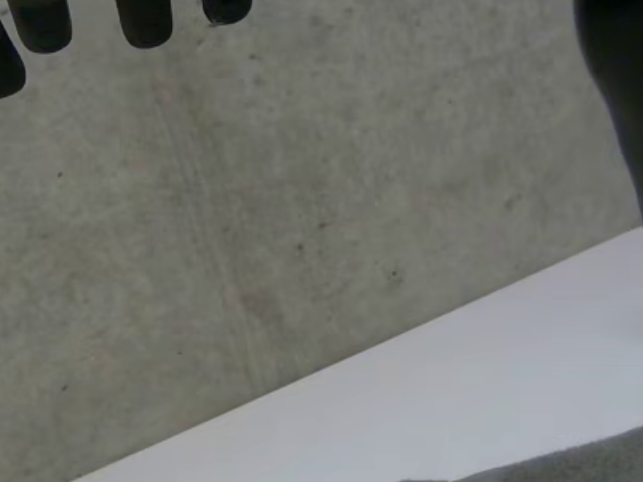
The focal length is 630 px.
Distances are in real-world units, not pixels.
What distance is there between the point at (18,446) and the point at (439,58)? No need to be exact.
approx. 68 centimetres
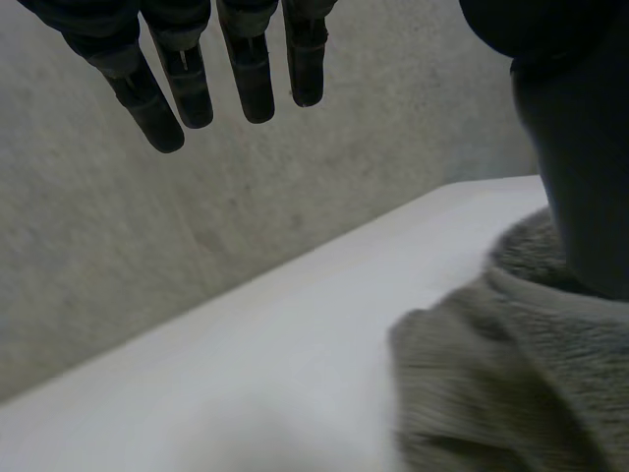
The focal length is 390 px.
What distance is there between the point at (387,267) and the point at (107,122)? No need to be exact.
approx. 49 centimetres
